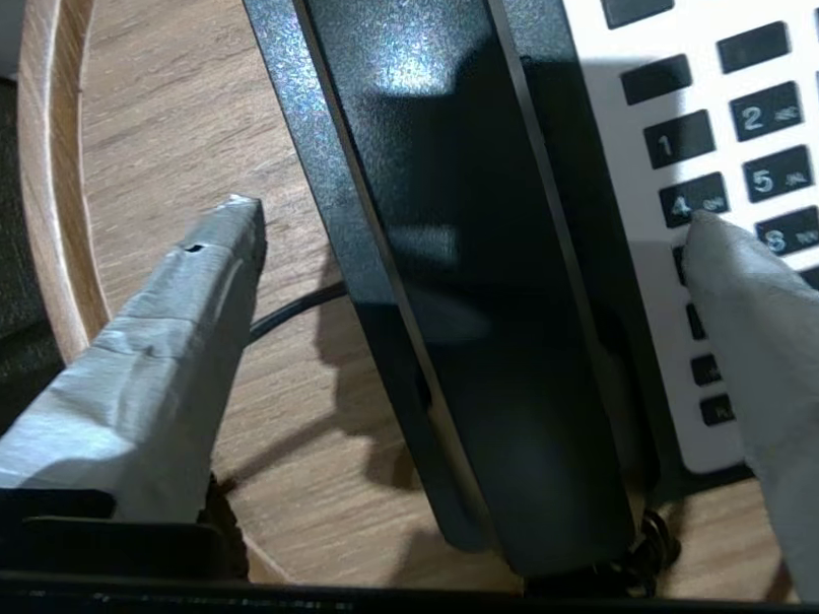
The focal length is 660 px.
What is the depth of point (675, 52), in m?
0.155
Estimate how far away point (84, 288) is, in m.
0.213
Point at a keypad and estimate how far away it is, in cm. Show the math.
Pixel: (779, 174)
Opposite edges: (745, 184), (808, 165)
Size in the image = sqrt((808 - 745)^2 + (184 - 165)^2) = 66 px
True size: about 1.6 cm
Distance = focal length * true size / size in the image = 660 * 1.6 / 66 = 16.0 cm
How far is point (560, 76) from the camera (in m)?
0.158
